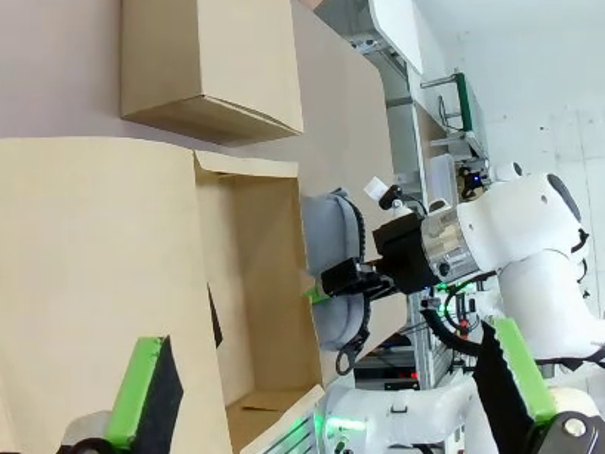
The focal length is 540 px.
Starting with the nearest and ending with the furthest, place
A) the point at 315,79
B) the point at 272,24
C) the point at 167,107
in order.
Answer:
the point at 167,107 → the point at 272,24 → the point at 315,79

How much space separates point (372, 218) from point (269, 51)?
574 mm

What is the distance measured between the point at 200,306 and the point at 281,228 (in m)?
0.21

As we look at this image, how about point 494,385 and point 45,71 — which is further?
point 45,71

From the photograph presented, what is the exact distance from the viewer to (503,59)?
3.38m

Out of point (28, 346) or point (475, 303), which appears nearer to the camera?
point (28, 346)

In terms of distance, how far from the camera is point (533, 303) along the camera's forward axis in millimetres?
558

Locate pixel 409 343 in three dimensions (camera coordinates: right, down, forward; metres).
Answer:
(0.471, 0.520, 2.315)

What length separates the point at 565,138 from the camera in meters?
3.24

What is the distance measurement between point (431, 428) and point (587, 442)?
975 millimetres

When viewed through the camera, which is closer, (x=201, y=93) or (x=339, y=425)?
(x=201, y=93)

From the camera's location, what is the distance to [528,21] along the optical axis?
320.6cm

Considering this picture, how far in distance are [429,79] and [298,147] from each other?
164.9 centimetres

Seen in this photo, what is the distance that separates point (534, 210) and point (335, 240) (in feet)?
0.86

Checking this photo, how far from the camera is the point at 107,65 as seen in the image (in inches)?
16.36

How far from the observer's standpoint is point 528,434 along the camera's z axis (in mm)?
98

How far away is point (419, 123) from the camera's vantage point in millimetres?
2001

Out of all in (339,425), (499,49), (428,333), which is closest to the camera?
(339,425)

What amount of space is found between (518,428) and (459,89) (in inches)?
82.48

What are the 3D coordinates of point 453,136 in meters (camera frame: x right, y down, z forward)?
(0.613, -0.363, 2.098)

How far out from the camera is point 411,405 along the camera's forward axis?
1007 millimetres

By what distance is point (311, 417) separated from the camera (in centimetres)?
100.0

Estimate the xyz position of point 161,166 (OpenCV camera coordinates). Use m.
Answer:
(-0.092, -0.039, 0.341)
